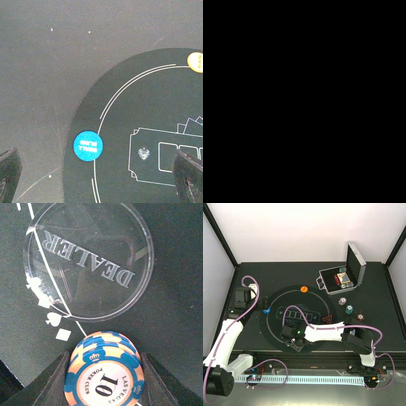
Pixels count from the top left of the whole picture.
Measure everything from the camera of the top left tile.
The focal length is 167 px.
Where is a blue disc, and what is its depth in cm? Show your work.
Location: (88, 146)
Edge pixels: (87, 130), (87, 161)
Size in the image = 161 - 130 = 31 px
True size ≈ 4.9 cm
Depth = focal length * true size / size in the image = 167 * 4.9 / 31 = 26.4 cm
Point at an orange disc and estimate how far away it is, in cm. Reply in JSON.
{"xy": [199, 62], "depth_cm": 35.2}
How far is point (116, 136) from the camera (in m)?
0.29
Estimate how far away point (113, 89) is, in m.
0.32
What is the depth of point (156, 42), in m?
0.37
